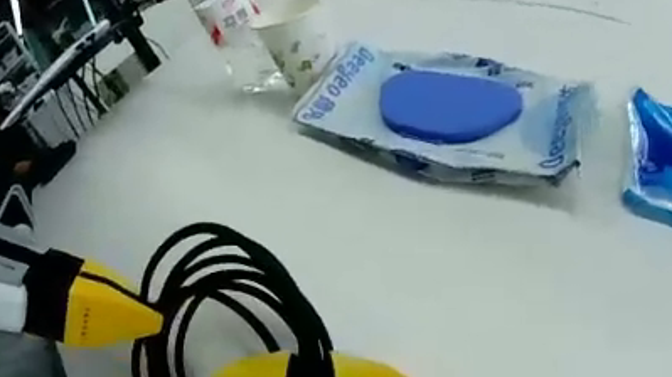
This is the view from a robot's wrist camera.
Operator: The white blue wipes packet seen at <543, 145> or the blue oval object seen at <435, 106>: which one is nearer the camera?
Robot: The white blue wipes packet
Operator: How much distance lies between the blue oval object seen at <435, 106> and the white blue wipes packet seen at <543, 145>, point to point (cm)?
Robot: 8.1 centimetres
